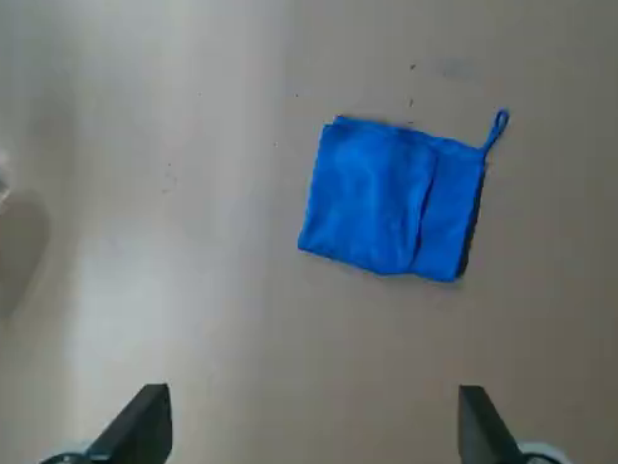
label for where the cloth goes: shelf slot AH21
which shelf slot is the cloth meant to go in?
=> the cloth goes in shelf slot AH21.
What distance along the pointing axis separates the jaws from the dishcloth at pixel <396, 199>? Roughly is fine.
=> 35 centimeters.
How far do I shift left or right to line up with the dishcloth at pixel <396, 199>? Roughly is fine.
=> Right 6 centimeters.
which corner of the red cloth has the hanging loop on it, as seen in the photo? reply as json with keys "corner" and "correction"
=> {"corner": "top right", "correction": "the cloth is blue, not red"}
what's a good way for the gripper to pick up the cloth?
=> pinch a bit of fabric and lift gently
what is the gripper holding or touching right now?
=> nothing, the fingers are empty
